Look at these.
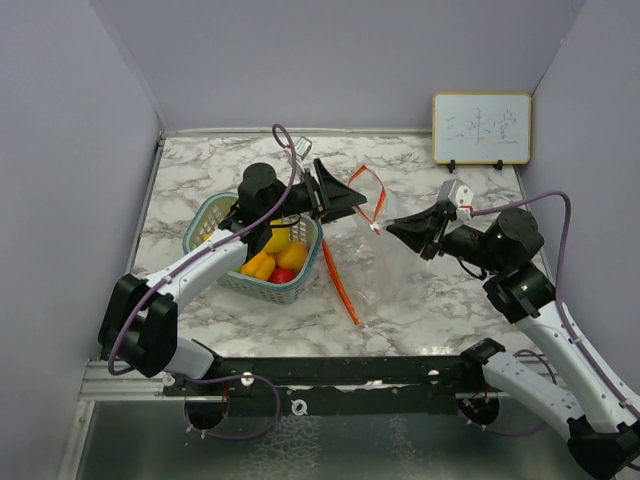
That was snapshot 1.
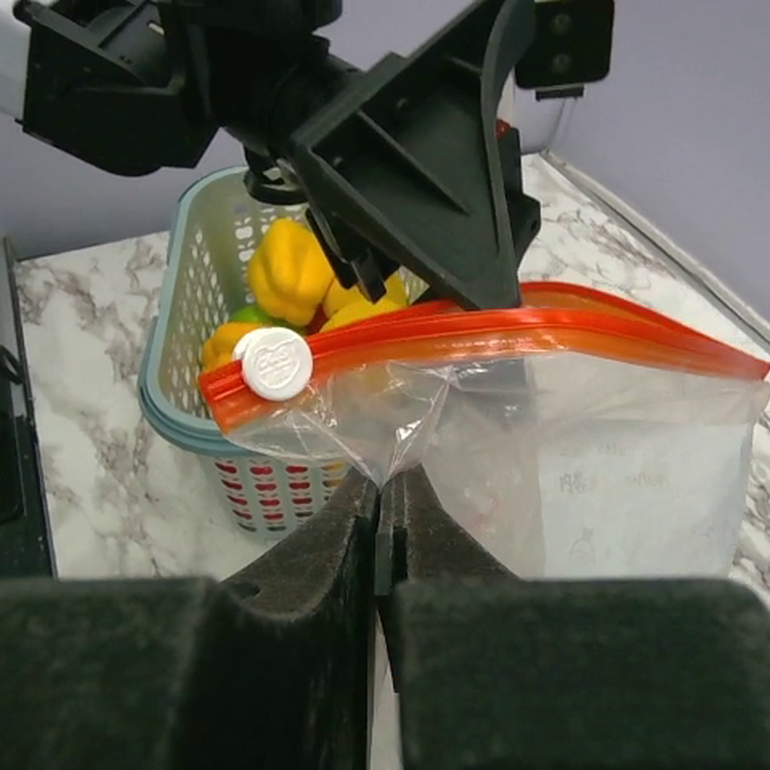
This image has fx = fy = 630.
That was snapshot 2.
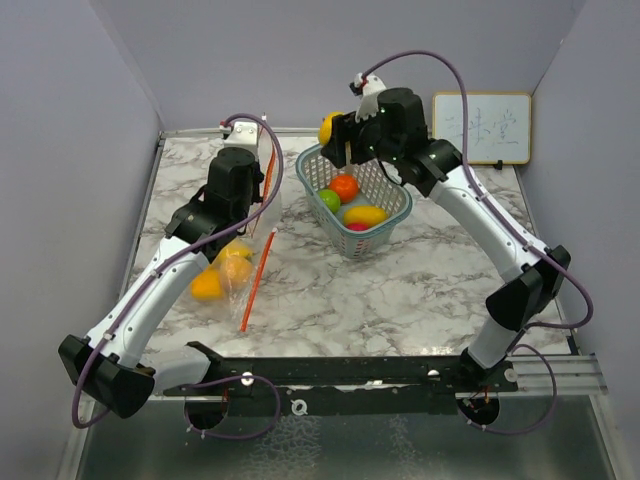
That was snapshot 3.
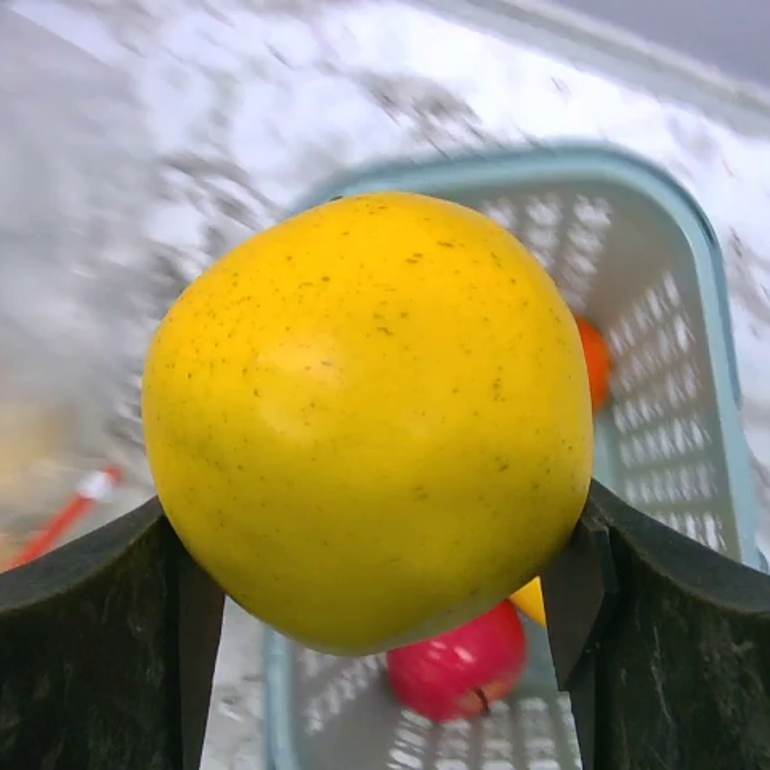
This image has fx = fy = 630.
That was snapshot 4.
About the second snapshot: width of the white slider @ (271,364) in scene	1.5 cm
